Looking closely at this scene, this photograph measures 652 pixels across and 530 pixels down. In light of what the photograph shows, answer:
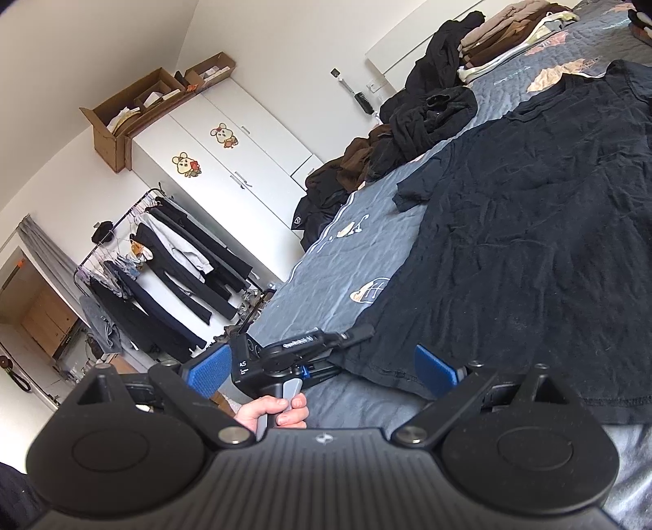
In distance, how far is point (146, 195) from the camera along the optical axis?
6.885 feet

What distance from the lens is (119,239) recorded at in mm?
2043

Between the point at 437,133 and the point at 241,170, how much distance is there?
187.3 cm

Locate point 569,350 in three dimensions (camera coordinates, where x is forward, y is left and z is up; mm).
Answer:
(175, -195, -60)

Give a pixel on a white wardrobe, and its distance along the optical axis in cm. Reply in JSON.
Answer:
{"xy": [228, 162], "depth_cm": 227.9}

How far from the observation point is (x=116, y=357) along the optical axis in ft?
6.13

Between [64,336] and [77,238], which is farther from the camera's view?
[64,336]

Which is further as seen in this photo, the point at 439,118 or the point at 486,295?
the point at 439,118

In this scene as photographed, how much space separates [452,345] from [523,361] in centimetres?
8.5

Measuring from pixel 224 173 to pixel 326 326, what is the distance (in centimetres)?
206.6

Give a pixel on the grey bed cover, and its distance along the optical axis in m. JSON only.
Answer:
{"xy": [359, 261], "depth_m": 0.658}

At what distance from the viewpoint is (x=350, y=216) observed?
979 millimetres

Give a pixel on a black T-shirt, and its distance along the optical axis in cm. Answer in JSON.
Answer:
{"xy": [529, 244], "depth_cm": 28.3}

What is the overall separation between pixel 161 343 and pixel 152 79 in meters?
2.21

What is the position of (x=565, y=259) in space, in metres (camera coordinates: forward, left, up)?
(0.233, -0.244, 0.015)

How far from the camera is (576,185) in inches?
10.64

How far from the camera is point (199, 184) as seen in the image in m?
2.12

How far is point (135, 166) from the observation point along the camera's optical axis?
7.134 feet

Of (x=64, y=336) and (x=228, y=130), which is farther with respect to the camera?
(x=64, y=336)

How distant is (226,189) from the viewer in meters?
2.23

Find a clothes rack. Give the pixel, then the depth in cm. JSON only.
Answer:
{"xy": [162, 265], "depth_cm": 207.6}
